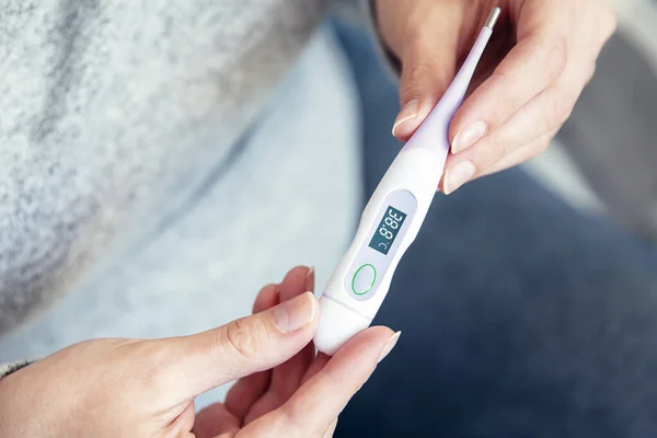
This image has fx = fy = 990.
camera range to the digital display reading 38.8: 32.3 centimetres
